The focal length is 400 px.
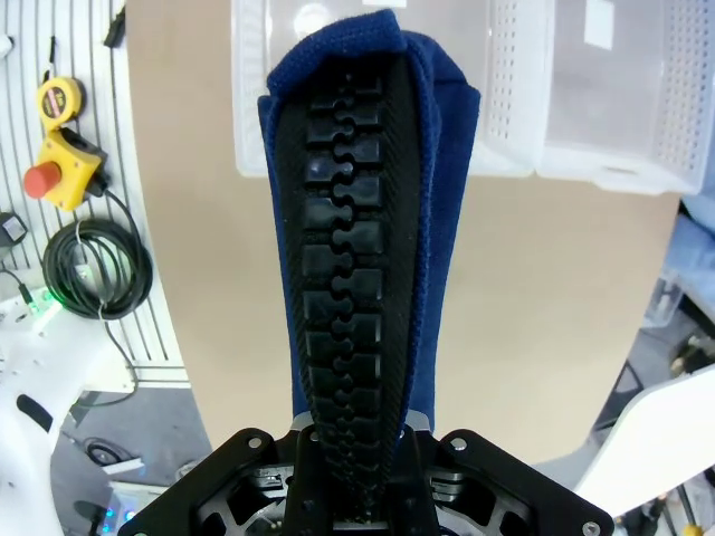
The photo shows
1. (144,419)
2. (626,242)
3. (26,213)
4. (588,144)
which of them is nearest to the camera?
(588,144)

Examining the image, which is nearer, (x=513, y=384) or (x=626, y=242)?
(x=626, y=242)

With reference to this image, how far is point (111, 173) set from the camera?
443 mm

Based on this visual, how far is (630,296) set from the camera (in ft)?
1.454

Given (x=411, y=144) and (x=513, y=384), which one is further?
(x=513, y=384)

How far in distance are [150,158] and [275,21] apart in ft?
0.520

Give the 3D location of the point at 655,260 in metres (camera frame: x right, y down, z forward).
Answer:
(0.381, -0.019, 0.421)

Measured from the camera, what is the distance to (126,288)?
0.501m

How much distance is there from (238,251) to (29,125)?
0.377 meters

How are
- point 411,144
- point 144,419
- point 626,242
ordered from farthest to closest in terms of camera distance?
point 144,419 → point 626,242 → point 411,144

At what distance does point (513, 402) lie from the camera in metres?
0.510

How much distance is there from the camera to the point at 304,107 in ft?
0.214

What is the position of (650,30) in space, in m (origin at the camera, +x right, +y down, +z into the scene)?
(0.303, -0.253, 0.281)

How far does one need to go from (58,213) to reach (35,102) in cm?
16.2

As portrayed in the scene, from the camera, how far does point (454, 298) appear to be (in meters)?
0.414

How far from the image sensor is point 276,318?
407 mm

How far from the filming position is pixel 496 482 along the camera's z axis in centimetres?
8.6

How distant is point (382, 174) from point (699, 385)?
0.928 m

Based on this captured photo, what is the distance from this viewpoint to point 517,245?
391mm

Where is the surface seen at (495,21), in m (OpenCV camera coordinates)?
(0.114, -0.210, 0.276)

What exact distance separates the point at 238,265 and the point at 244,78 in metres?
0.186

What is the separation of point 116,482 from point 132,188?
233.8 cm
